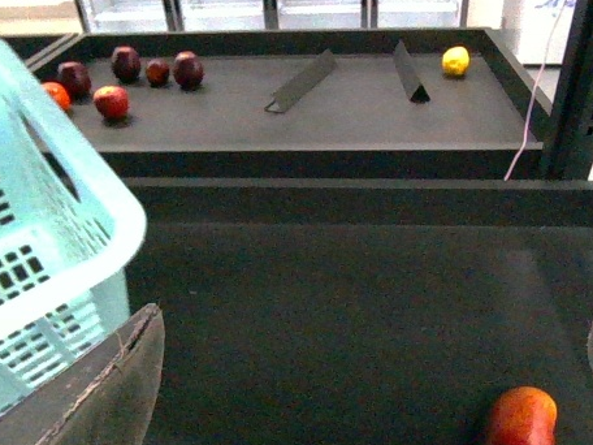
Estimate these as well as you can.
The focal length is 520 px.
### What is the distance between the camera and the surface at (57, 419)? Tell me briefly.
71 millimeters, roughly.

### What's the depth of the surface at (527, 391) in this frame? Tell me briefly.
Approximately 495 millimeters.

### Please report the distance between the lens and the surface at (494, 354). Answer in a sentence.
It's roughly 595 millimeters from the lens.

### Let me check the distance from the surface at (464, 242) to the surface at (527, 391). Tell me briefly.
309 millimeters or so.

### Between the surface at (328, 233) and the surface at (515, 383), what's closest to the camera? Answer in a sentence.
The surface at (515, 383) is closer.

